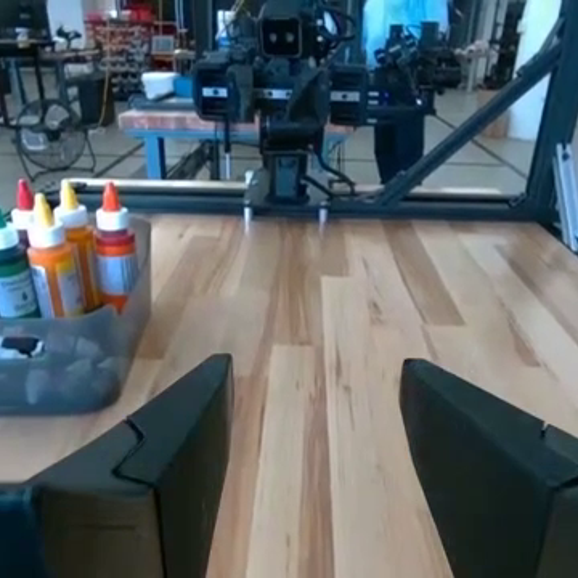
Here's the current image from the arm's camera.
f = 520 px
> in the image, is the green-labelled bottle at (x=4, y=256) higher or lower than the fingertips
higher
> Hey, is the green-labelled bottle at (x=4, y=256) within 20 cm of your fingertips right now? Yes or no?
no
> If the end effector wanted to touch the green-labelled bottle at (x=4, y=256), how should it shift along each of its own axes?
left by 23.1 cm / down by 5.8 cm / forward by 30.2 cm
